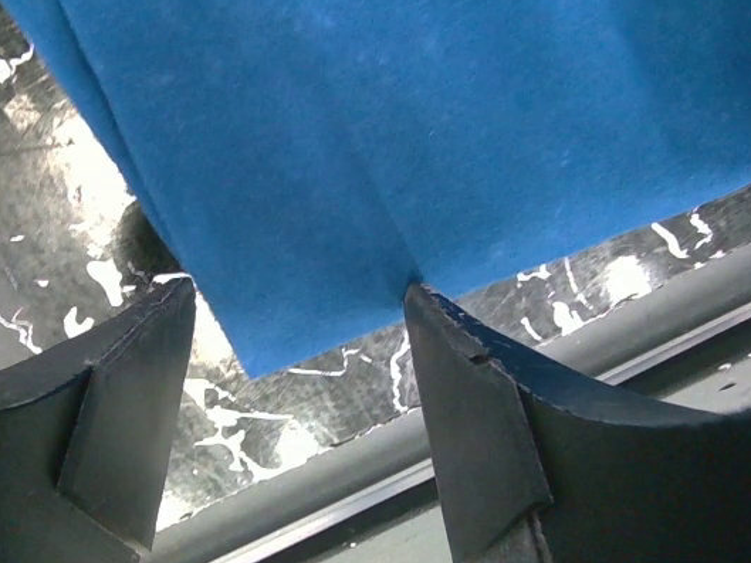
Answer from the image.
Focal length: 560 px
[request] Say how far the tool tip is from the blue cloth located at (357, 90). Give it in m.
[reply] 0.057
